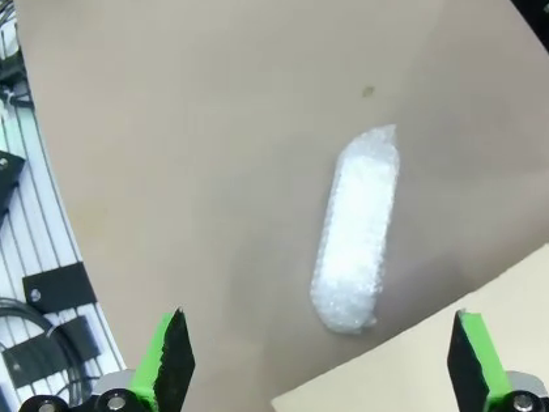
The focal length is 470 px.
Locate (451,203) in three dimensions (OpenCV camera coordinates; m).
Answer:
(0.184, -0.002, 0.471)

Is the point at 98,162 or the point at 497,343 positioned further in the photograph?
the point at 98,162

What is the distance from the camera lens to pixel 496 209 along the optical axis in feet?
1.530

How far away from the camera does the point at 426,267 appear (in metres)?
0.458

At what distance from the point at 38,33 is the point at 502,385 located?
639mm

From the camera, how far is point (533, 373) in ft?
1.061

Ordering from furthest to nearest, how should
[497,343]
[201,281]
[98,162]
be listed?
1. [98,162]
2. [201,281]
3. [497,343]

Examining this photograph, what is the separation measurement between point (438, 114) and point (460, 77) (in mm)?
57

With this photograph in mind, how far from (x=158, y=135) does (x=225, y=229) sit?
12.9 cm

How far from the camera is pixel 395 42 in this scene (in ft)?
1.681

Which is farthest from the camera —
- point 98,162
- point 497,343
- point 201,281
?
point 98,162

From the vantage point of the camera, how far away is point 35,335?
0.598 meters

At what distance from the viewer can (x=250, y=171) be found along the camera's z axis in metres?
0.489

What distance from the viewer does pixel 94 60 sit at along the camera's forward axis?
52.9 centimetres

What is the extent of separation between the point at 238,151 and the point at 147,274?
159mm

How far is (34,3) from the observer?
1.829 feet

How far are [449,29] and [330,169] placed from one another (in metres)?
0.232

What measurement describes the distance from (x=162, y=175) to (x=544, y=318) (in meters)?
0.391

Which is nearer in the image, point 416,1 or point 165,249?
point 165,249

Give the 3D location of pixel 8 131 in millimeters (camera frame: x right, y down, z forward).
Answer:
(-431, -116, 676)

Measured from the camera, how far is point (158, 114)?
50.9 cm

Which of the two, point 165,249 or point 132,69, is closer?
point 165,249

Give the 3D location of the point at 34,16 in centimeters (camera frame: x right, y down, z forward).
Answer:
(-32.9, -25.3, 55.2)
